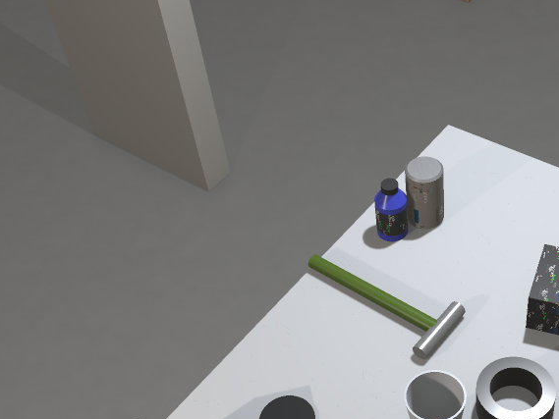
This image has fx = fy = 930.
- How far into the scene is the bottle near column 391, row 211, counting from the camera? Reply in plain English.
- Estimated at 1.58 m.
- Compared with the point at column 203, row 274, is the cup near column 435, row 404 farther from the camera? Reply YES or NO.
- NO
- Find the depth of the box near column 555, row 289. Reply in plain English.
- Estimated at 1.41 m.
- From where this photo was taken, how far away is the point at column 228, row 207? Reply in plain English.
- 2.82 m or so.
- The point at column 518, row 202 closer than 1.3 m to the lens? Reply YES or NO.
- NO
- How much greater is the camera distance to the point at column 275, row 275 than to the point at column 540, row 314? Reply in plain English.
- 1.18 m behind.
- Determine the distance from the cup near column 435, row 404 to the point at column 275, row 275. Reply in plain English.
- That's roughly 1.28 m.
- Find the distance between the point at column 373, row 289 and the camera. Reply in plain English.
- Around 1.53 m.
